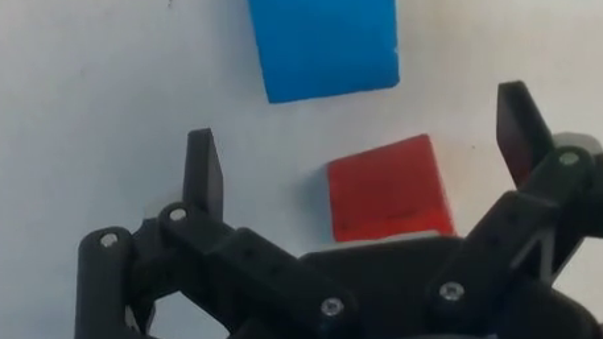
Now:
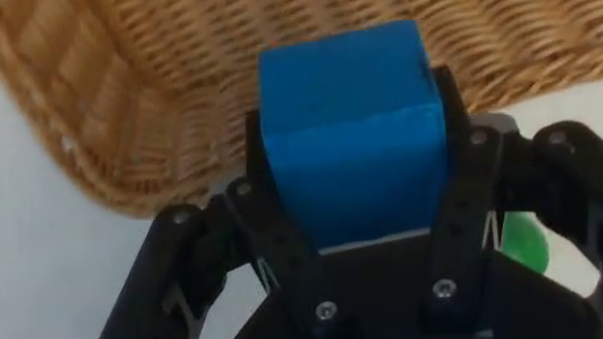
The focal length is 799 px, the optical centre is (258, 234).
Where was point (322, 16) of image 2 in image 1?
out of view
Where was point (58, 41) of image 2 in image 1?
out of view
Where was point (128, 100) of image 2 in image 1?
out of view
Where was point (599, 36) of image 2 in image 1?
out of view
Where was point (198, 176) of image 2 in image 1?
out of view
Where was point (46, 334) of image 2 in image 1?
out of view
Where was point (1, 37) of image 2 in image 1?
out of view
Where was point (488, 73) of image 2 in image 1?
out of view
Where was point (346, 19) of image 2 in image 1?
out of view
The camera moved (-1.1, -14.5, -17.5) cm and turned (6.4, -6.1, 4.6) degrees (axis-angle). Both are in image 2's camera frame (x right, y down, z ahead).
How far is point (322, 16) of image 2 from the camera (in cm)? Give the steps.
In image 1: out of view, so can't triangulate
Estimated depth ≈ 34.6 cm
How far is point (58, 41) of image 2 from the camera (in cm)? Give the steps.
In image 1: out of view, so can't triangulate
Estimated depth ≈ 32.8 cm
